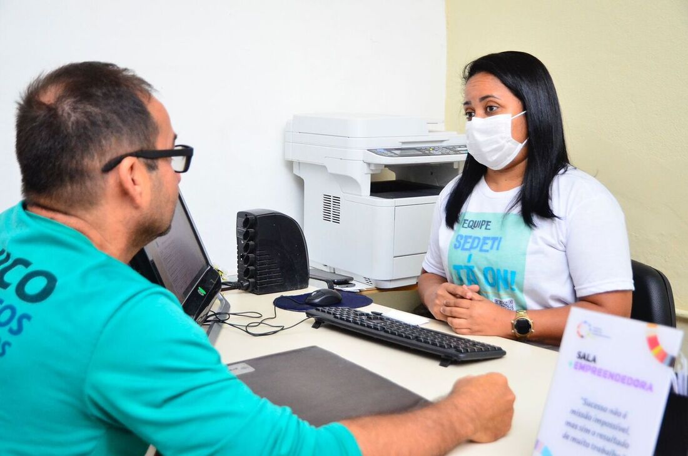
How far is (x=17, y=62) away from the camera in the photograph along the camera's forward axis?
205cm

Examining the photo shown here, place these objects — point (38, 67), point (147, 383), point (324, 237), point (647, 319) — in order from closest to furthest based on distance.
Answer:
point (147, 383) → point (647, 319) → point (38, 67) → point (324, 237)

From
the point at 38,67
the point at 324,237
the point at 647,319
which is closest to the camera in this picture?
the point at 647,319

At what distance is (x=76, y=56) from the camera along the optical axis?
215 cm

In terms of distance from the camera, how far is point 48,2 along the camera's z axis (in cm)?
207

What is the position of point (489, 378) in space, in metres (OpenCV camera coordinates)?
(0.24, 0.25, 1.06)

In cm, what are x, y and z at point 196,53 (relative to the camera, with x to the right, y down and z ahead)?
(-55, -65, 238)

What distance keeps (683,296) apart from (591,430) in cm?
173

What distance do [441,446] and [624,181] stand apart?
1.78m

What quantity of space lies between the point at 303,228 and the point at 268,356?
1.43 metres

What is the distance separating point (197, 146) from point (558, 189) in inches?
53.6

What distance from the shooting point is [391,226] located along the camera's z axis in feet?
7.47

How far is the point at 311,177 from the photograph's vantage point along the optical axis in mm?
2572

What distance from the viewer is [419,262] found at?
2377 millimetres

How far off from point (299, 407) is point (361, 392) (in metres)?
0.12

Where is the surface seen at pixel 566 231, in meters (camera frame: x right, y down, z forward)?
(0.57, 0.01, 1.63)

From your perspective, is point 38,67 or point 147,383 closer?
point 147,383

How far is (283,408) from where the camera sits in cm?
84

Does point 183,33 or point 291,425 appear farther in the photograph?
point 183,33

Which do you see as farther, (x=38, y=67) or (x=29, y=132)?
(x=38, y=67)

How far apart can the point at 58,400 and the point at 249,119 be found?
191cm

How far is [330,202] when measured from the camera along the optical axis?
2.49 meters

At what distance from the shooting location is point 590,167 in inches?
97.3
